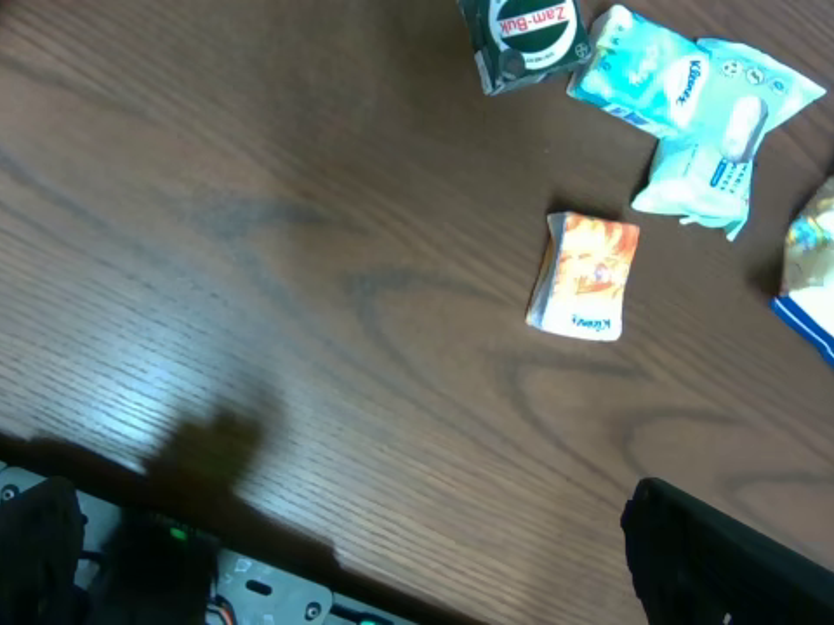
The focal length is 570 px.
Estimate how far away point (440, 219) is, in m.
0.353
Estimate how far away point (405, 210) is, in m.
0.349
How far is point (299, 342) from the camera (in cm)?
34.5
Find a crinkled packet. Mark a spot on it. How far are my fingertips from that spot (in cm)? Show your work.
Where the fingertips would meet: pixel (342, 513), depth ≈ 9.5 cm
Crinkled packet: pixel (593, 245), depth ≈ 33.3 cm
Ahead = object depth - fingertip depth = 33.3 - 9.5 = 23.8 cm
Right of the fingertips ≈ 14.6 cm
Down from the fingertips ≈ -7.4 cm
Distance = sqrt(ahead^2 + right^2 + down^2) = sqrt(23.8^2 + 14.6^2 + (-7.4)^2) = 28.9 cm
